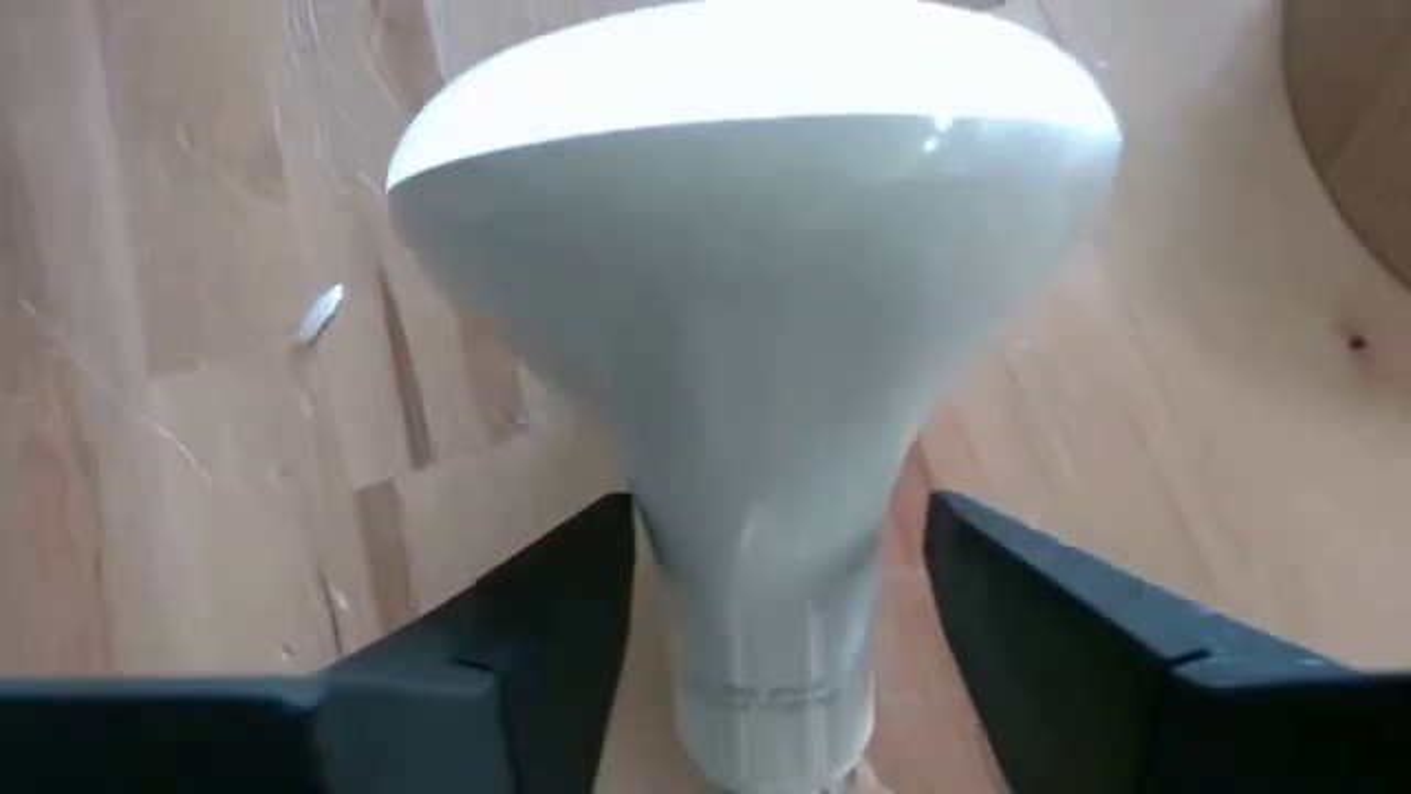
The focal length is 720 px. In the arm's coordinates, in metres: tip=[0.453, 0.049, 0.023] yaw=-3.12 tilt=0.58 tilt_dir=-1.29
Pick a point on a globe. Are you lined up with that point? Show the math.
Globe: pixel (750, 201)
Going straight down, the gripper lands at: (786, 521)
Error right in the picture ≈ 0.001 m
Error up in the picture ≈ 0.025 m
Picture right, in the arm's axes = (cos(yaw), sin(yaw)) = (cos(-3.12), sin(-3.12)) = (-1.000, -0.022)
Picture up, in the arm's axes = (-sin(yaw), cos(yaw)) = (0.022, -1.000)
Move = error right × picture right + error up × picture up = 0.001 × (-1.000, -0.022) + 0.025 × (0.022, -1.000) = (0.000, -0.025) m
Target = tip + move = (0.453, 0.049) + (0.000, -0.025) = (0.453, 0.024) m
Distance to move = √(0.000² + (-0.025)²) = 0.025 m
Lined up (within 0.02 m)? 0.025 ≥ 0.02, so no
